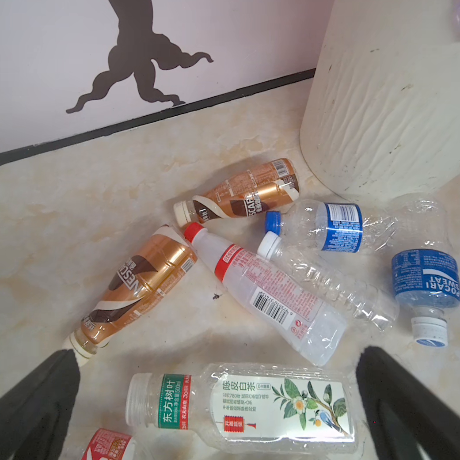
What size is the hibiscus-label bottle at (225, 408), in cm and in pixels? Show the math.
Actual size: about 19.6 cm
Edges: (126, 408), (347, 408)
Apparent size = 347 - 126 = 221 px
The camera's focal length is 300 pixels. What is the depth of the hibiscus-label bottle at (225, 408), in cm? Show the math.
Depth = focal length * actual size / apparent size = 300 * 19.6 / 221 = 26.6 cm
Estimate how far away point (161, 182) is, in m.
0.44
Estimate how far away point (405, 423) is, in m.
0.07
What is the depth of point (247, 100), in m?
0.53
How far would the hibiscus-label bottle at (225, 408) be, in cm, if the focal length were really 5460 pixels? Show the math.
Depth = focal length * actual size / apparent size = 5460 * 19.6 / 221 = 484.2 cm
